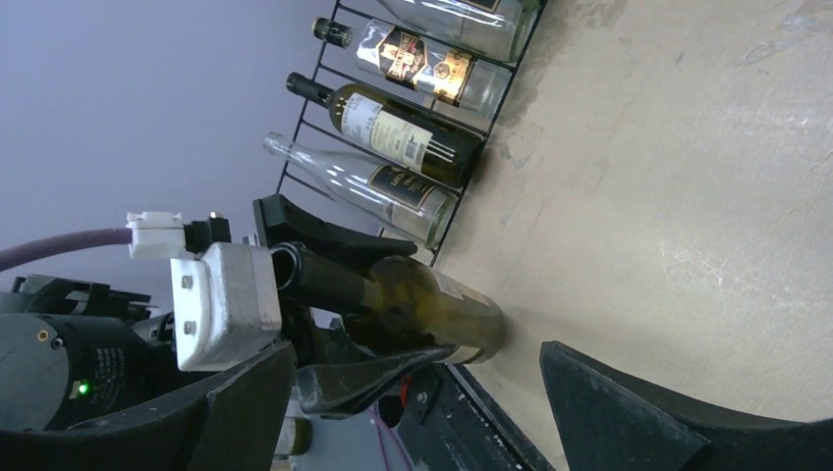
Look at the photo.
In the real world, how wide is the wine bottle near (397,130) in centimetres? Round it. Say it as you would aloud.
seven centimetres
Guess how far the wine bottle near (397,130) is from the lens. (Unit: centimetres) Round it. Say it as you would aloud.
fifty-four centimetres
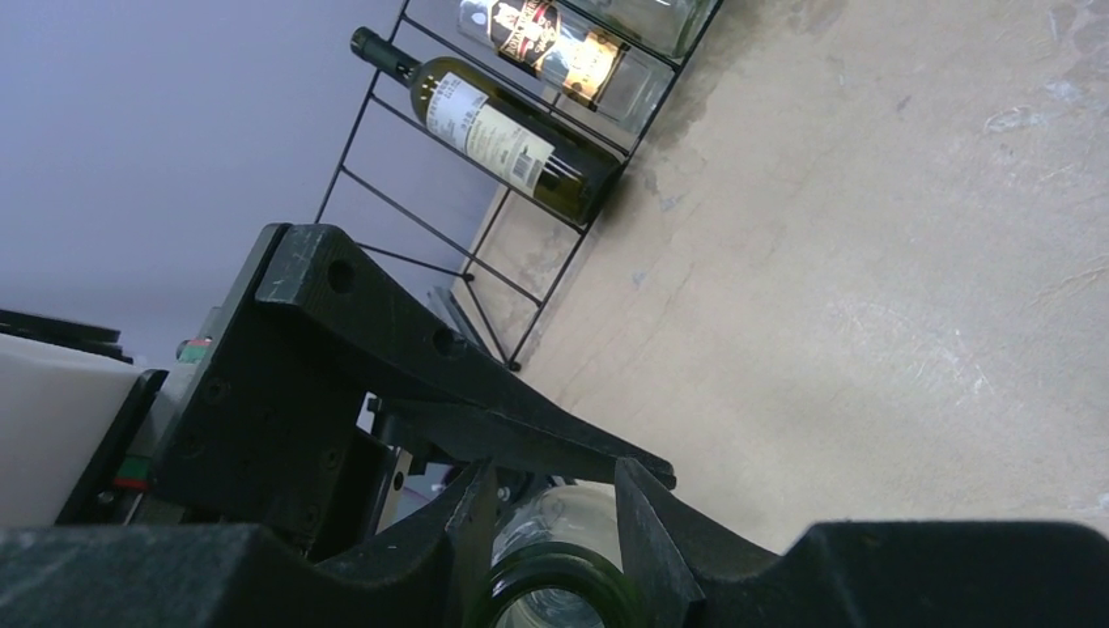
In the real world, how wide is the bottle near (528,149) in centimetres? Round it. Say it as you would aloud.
seven centimetres
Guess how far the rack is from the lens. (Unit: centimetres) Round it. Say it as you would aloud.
sixty-five centimetres
